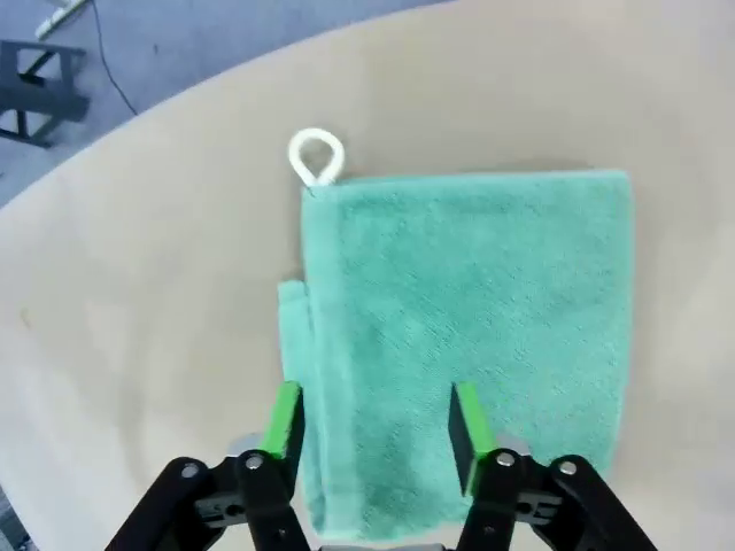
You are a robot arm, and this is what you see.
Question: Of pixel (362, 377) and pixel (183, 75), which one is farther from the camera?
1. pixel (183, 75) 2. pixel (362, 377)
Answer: 1

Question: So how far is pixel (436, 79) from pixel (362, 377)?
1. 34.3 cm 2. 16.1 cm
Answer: 2

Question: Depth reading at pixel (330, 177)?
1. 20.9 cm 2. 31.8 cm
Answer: 1

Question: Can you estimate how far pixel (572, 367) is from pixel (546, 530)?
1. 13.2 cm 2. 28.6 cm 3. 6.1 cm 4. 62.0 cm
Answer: 1

